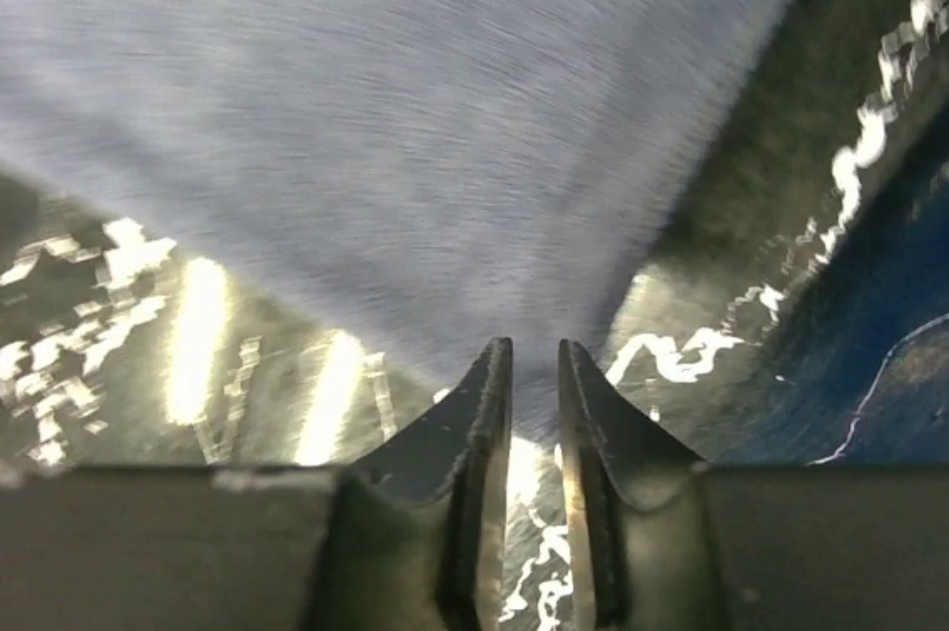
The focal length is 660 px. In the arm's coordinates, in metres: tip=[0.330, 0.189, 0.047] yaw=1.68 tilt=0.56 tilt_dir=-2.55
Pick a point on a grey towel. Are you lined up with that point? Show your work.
Grey towel: pixel (425, 94)
Spot straight below the gripper: (572, 290)
Gap right in the picture ≈ -0.039 m
Gap up in the picture ≈ 0.053 m
Picture right, in the arm's axes = (cos(yaw), sin(yaw)) = (cos(1.68), sin(1.68)) = (-0.109, 0.994)
Picture up, in the arm's axes = (-sin(yaw), cos(yaw)) = (-0.994, -0.109)
Move = gap right × picture right + gap up × picture up = -0.039 × (-0.109, 0.994) + 0.053 × (-0.994, -0.109) = (-0.048, -0.045) m
Goal = tip + move = (0.330, 0.189) + (-0.048, -0.045) = (0.282, 0.144) m
Length of the move = √((-0.048)² + (-0.045)²) = 0.066 m
Lined up (within 0.02 m)? 0.066 ≥ 0.02, so no
